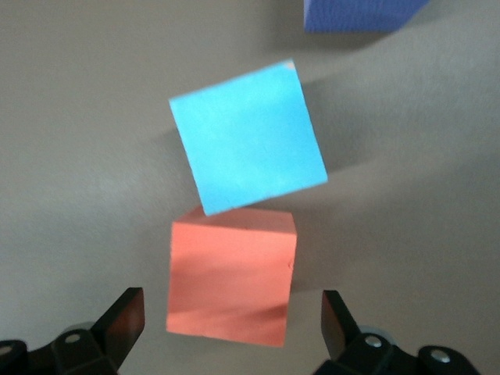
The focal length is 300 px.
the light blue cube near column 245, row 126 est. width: 6.0cm.
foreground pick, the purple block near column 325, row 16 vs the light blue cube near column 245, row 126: The light blue cube.
